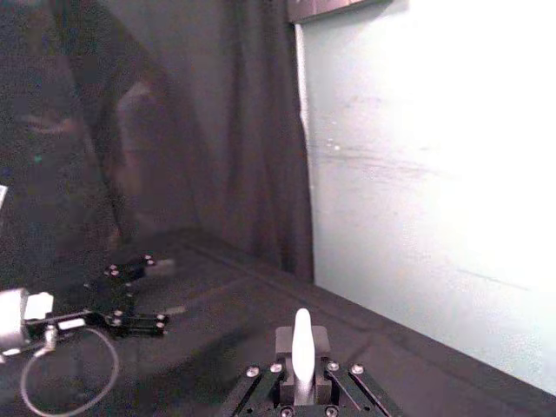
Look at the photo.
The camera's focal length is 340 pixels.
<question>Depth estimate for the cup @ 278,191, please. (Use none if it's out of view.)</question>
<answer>none</answer>
<question>Find the distance between the dark curtain @ 174,130 and the camera. (Use none if it's out of view.)</question>
<answer>812 mm.</answer>
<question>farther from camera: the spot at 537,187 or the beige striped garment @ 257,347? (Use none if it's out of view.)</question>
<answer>none</answer>
